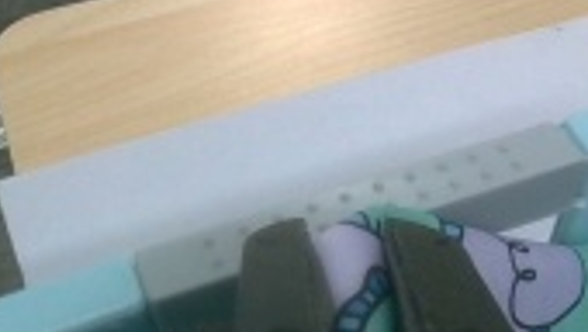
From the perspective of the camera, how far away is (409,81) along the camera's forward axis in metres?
0.26

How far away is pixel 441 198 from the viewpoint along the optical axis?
122mm

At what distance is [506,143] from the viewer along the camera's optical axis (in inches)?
5.29

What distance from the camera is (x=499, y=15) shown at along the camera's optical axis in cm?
31.4

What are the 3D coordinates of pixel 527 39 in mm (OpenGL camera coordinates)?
(82, 44, -272)

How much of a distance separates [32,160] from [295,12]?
122mm

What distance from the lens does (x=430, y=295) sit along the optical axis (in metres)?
0.09

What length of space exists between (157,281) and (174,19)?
20.9 cm

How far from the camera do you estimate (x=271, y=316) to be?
0.08 meters

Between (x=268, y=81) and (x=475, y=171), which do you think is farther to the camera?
(x=268, y=81)

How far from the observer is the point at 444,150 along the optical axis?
0.24 meters

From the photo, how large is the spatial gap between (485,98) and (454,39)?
0.193 feet

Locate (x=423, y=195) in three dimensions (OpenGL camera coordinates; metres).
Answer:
(0.020, -0.005, -0.114)

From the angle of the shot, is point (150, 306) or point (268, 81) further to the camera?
point (268, 81)

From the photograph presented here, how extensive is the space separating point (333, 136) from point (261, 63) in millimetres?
66

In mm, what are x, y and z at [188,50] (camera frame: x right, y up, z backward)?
(-41, 45, -297)

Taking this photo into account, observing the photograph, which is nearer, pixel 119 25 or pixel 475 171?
pixel 475 171

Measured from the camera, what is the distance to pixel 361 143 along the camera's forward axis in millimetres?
239

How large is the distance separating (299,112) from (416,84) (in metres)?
0.04

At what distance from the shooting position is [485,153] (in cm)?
13.3
